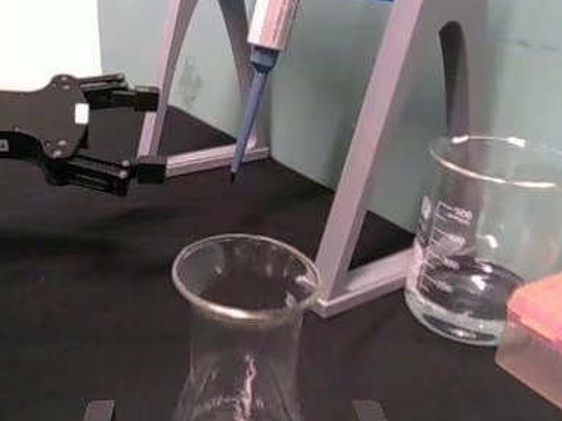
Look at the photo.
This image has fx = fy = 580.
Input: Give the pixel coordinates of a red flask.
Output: no red flask in view
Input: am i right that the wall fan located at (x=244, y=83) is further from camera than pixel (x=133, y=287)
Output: no wall fan visible
